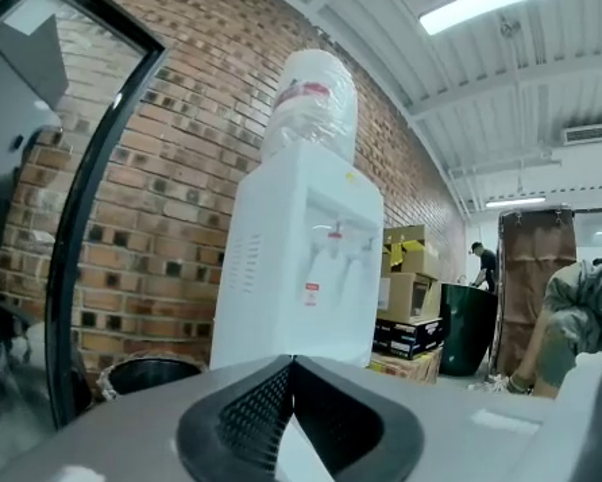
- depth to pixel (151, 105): 50.8 cm
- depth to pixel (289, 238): 31.1 cm
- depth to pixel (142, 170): 49.3 cm
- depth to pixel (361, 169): 124.0 cm
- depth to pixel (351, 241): 44.9 cm
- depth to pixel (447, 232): 288.8 cm
